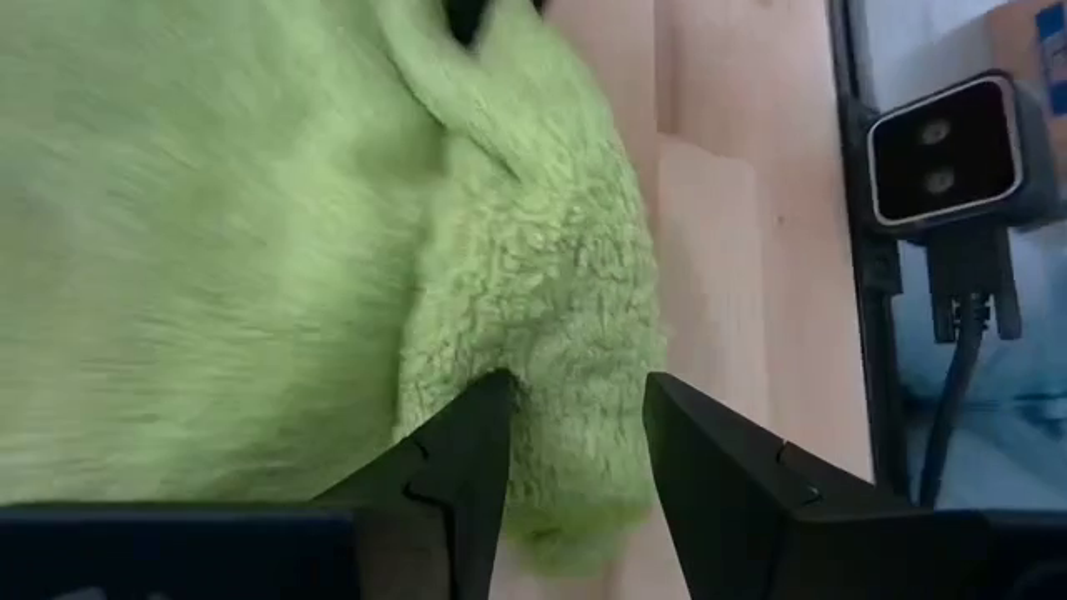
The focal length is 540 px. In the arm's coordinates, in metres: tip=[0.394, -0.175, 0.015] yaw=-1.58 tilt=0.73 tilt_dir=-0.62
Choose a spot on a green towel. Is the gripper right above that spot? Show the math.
Green towel: pixel (559, 317)
Spot straight below the gripper: (587, 399)
Error right in the picture ≈ -0.010 m
Error up in the picture ≈ 0.015 m
Picture right, in the arm's axes = (cos(yaw), sin(yaw)) = (cos(-1.58), sin(-1.58)) = (-0.009, -1.000)
Picture up, in the arm's axes = (-sin(yaw), cos(yaw)) = (1.000, -0.009)
Move = error right · picture right + error up · picture up = -0.010 · (-0.009, -1.000) + 0.015 · (1.000, -0.009) = (0.015, 0.010) m
New position = tip + move = (0.394, -0.175) + (0.015, 0.010) = (0.409, -0.165) m
Length of the move = √(0.015² + 0.010²) = 0.018 m
Lined up (within 0.02 m)? 0.018 < 0.02, so yes
